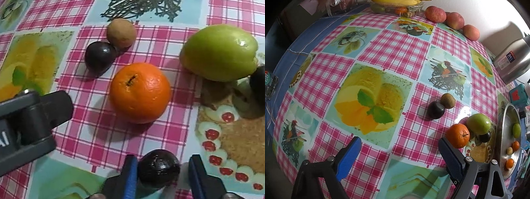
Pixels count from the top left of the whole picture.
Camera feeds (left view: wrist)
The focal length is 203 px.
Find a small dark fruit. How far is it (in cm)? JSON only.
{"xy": [158, 168], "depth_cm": 10.9}
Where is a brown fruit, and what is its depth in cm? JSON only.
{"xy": [121, 33], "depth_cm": 14.3}
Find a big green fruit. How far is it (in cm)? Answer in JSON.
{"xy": [220, 52], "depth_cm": 11.1}
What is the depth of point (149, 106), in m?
0.12
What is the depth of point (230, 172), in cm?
12.1
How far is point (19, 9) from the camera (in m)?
0.23
